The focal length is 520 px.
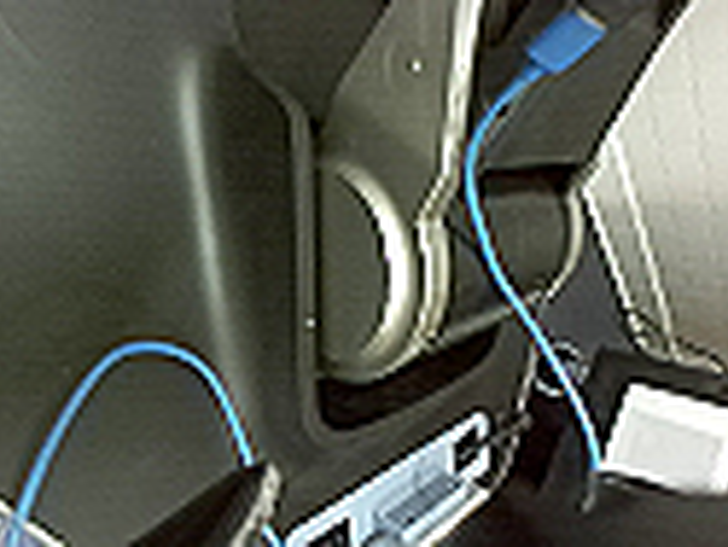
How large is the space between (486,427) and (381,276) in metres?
0.27

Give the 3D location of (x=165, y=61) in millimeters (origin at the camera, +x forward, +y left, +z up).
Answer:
(240, 92, 99)

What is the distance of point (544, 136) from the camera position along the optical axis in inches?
10.56

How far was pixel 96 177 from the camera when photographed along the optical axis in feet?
0.71

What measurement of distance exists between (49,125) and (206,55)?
83mm

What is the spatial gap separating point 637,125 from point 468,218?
3.694 ft

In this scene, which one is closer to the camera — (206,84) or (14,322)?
(14,322)

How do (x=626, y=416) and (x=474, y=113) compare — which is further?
(x=626, y=416)

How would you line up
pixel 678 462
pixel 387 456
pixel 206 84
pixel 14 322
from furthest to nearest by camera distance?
pixel 678 462, pixel 387 456, pixel 206 84, pixel 14 322

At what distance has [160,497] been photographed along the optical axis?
0.24 meters

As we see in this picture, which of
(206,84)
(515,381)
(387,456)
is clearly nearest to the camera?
(206,84)

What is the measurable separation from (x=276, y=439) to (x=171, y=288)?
0.10 meters

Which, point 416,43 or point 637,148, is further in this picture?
point 637,148

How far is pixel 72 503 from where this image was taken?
8.27 inches

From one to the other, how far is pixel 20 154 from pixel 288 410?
6.66 inches

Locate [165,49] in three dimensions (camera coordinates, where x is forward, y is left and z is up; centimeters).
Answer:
(24.0, 9.2, 10.4)

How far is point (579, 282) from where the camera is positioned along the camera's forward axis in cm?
152.0

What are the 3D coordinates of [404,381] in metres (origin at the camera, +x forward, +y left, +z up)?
(0.366, -0.028, -0.076)

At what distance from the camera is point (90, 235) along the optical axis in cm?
21.6

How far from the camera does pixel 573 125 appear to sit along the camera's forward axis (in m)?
0.28

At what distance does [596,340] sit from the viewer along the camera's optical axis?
1686 millimetres

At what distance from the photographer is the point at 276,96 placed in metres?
0.24

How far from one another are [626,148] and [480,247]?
3.851 ft
